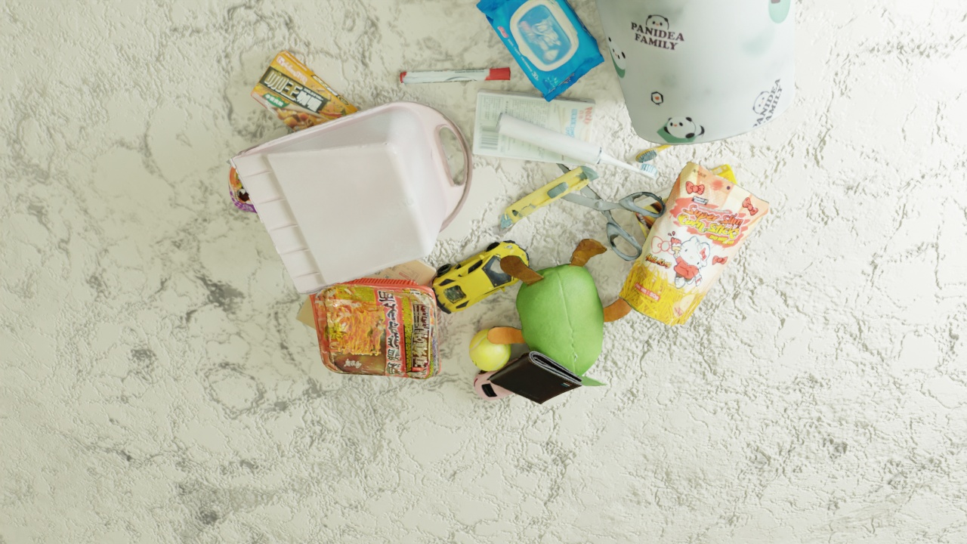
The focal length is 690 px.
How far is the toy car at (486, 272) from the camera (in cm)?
102.5
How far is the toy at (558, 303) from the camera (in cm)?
101.5
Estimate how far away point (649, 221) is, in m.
0.941
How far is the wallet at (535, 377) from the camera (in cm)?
104.0
